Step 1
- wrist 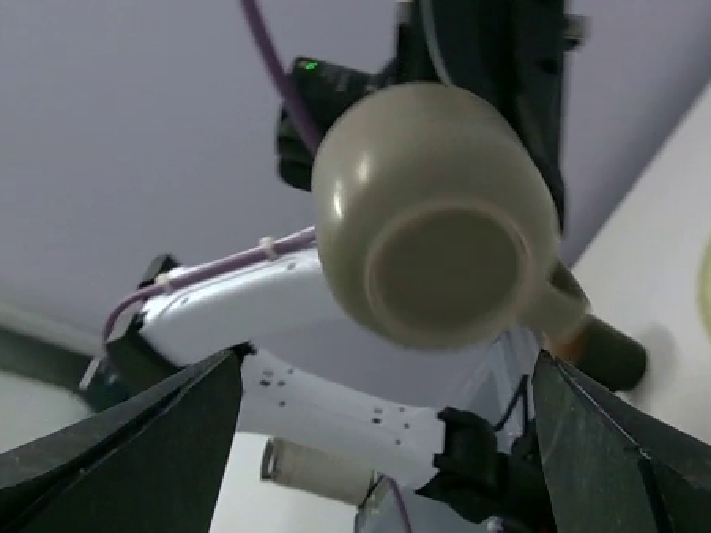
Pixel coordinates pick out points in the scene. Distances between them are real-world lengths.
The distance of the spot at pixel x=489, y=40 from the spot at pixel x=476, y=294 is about 12 cm.
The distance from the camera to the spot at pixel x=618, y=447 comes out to 8 cm.
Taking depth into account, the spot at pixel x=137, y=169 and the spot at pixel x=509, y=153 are 69 cm apart.
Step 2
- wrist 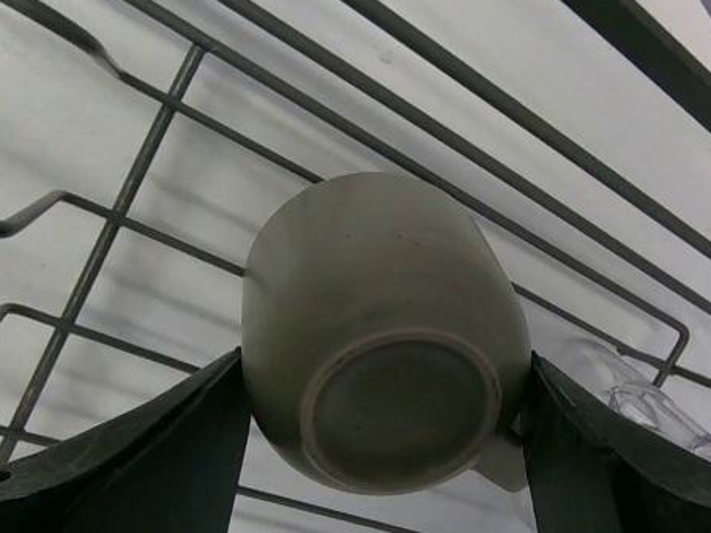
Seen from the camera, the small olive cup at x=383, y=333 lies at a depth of 11 cm.
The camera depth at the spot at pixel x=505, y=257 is 21 cm.
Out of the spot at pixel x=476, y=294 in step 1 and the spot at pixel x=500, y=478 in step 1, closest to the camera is the spot at pixel x=476, y=294 in step 1.
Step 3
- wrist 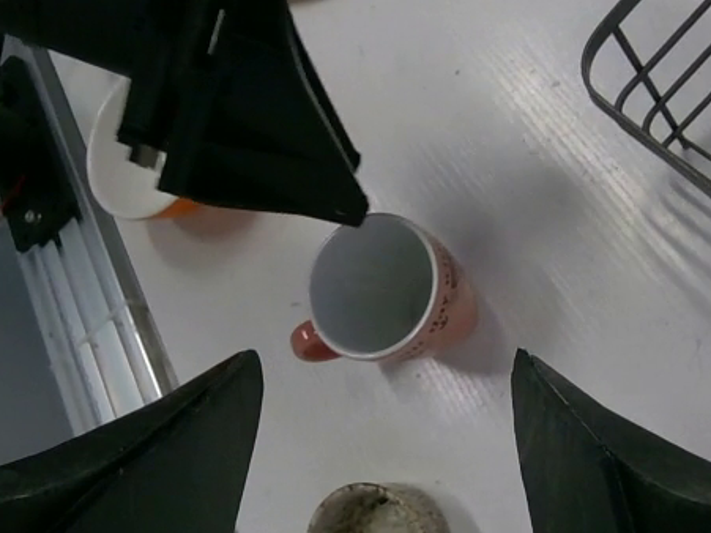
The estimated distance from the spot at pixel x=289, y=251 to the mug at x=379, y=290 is 12 cm.
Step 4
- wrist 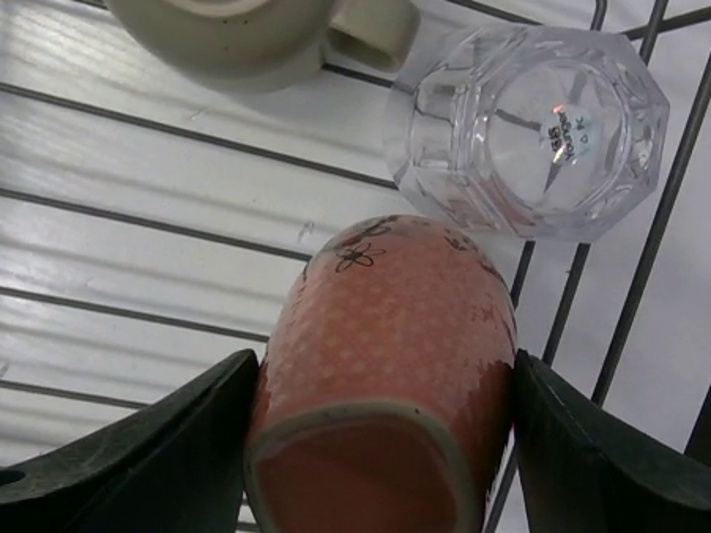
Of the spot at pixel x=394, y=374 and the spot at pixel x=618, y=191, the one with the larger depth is the spot at pixel x=618, y=191.
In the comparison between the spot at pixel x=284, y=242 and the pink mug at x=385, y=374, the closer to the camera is the pink mug at x=385, y=374.
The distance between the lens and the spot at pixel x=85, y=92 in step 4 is 21 cm.
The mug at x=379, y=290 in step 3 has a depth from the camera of 32 cm.
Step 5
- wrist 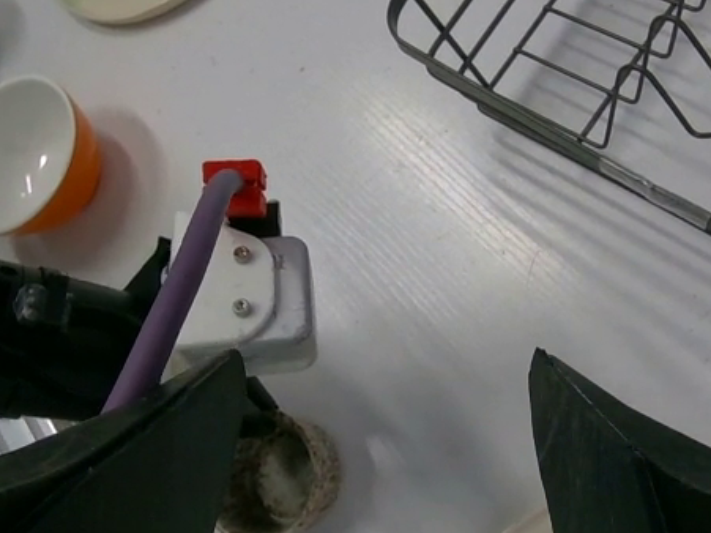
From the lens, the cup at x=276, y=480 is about 36 cm away.
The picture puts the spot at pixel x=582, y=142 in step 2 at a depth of 21 cm.
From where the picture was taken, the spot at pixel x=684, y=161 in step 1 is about 63 cm away.
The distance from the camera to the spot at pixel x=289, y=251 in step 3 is 42 cm.
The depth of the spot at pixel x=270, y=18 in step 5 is 46 cm.
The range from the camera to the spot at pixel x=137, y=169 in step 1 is 77 cm.
